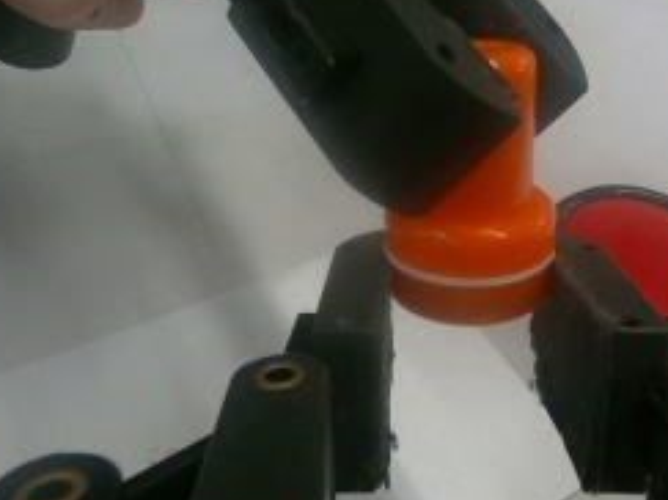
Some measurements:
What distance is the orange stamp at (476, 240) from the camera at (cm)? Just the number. 7.2
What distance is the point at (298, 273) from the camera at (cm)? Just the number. 20.4
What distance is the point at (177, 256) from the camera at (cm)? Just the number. 21.1
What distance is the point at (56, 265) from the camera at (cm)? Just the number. 21.0
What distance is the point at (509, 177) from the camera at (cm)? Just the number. 7.1
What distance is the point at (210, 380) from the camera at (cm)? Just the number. 17.6
